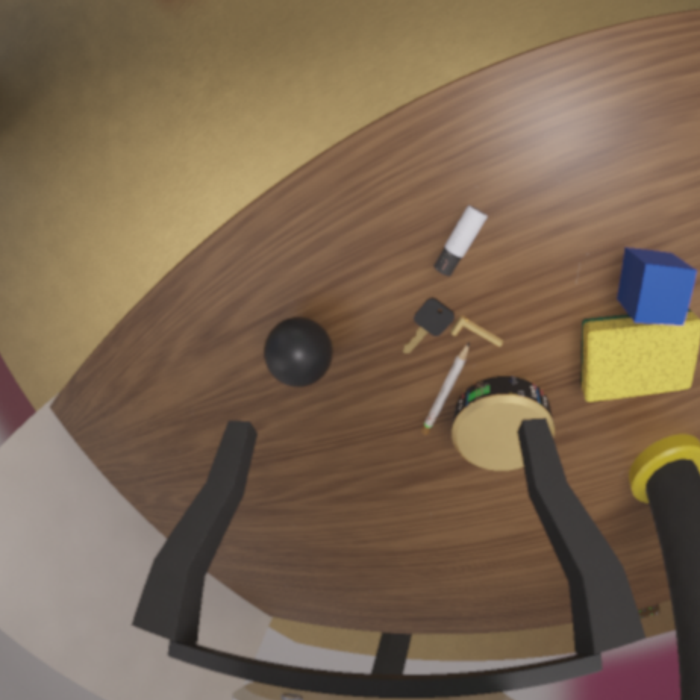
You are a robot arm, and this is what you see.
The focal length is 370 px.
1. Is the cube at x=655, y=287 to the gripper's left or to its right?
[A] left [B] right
B
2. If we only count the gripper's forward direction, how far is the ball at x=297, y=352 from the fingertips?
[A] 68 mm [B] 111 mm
B
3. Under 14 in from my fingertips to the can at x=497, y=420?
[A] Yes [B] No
A
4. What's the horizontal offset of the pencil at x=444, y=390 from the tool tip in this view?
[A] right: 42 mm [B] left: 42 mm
A
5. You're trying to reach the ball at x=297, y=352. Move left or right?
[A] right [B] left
B
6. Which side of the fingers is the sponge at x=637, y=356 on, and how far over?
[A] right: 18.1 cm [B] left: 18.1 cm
A
